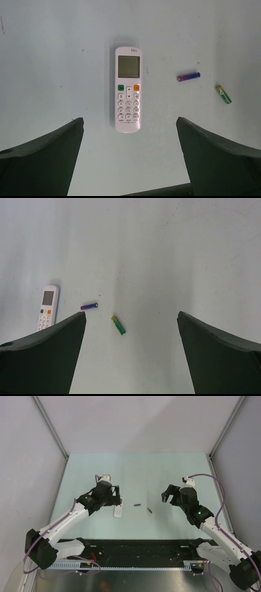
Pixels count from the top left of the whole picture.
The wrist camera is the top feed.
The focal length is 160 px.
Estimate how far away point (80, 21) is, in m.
0.259
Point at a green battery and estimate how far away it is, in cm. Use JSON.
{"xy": [224, 94], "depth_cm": 31.8}
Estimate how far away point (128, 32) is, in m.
0.276
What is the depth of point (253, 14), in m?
0.322
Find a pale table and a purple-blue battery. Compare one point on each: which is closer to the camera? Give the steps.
Pale table: at (49, 61), depth ≈ 25.5 cm
Purple-blue battery: at (188, 77), depth ≈ 29.9 cm
Depths: 25.5 < 29.9
Closer to the camera: pale table
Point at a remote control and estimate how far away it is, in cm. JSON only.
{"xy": [128, 90], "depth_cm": 26.4}
